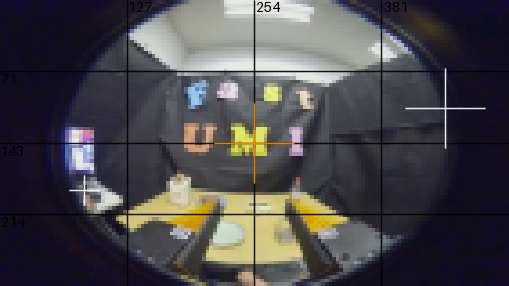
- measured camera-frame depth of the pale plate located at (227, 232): 40.6 centimeters
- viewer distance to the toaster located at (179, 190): 55.9 centimeters
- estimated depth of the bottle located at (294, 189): 70.9 centimeters
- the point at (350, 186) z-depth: 86.6 centimeters
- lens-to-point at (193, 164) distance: 105.0 centimeters
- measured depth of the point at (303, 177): 117.9 centimeters
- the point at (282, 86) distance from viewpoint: 128.3 centimeters
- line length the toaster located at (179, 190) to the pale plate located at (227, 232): 36.3 centimeters
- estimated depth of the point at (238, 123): 116.9 centimeters
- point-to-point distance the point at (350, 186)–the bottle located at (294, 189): 63.7 centimeters
